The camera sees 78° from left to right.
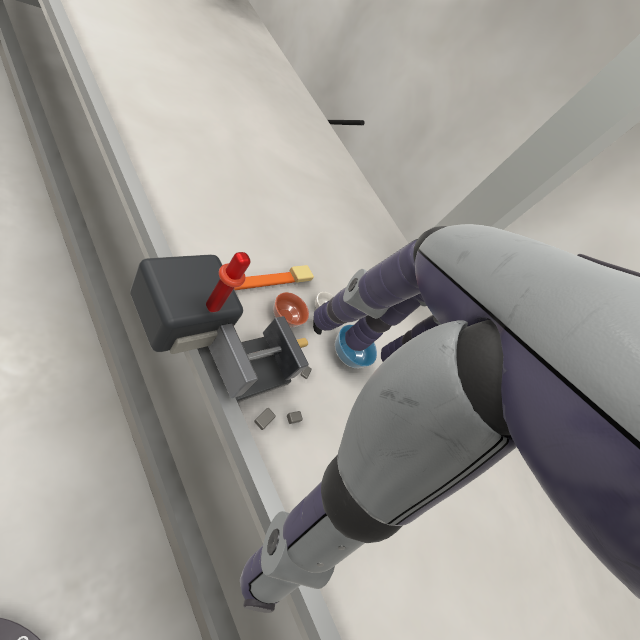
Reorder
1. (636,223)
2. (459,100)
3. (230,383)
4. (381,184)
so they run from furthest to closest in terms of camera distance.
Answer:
(381,184)
(459,100)
(636,223)
(230,383)

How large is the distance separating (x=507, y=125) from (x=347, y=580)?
2.00 meters

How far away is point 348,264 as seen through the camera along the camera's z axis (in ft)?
3.76

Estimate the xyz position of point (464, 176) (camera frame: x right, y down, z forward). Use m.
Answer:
(0.757, -0.751, 2.054)

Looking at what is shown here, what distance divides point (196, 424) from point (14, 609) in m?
0.70

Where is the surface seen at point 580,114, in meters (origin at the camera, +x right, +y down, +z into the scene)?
(0.520, -0.410, 0.784)

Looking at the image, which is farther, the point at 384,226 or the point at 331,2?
the point at 331,2

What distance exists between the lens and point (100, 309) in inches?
51.57

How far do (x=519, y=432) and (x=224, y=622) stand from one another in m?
1.28

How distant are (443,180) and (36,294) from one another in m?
1.98

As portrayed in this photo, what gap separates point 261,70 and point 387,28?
117.8cm

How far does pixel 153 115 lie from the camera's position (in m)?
1.03

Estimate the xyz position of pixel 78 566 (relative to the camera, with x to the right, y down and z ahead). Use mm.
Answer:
(-713, 727, 1158)

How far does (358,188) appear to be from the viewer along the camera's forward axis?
1423 millimetres

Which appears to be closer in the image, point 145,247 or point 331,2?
point 145,247

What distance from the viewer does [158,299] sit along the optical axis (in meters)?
0.59

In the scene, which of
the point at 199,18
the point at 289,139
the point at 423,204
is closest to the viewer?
the point at 289,139

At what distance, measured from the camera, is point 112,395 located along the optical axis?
4.758ft

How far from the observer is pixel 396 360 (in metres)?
0.09

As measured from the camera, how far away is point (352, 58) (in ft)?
7.99

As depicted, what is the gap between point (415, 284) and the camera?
14.4 cm

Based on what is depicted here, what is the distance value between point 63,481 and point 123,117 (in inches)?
43.23

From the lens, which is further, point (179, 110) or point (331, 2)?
point (331, 2)
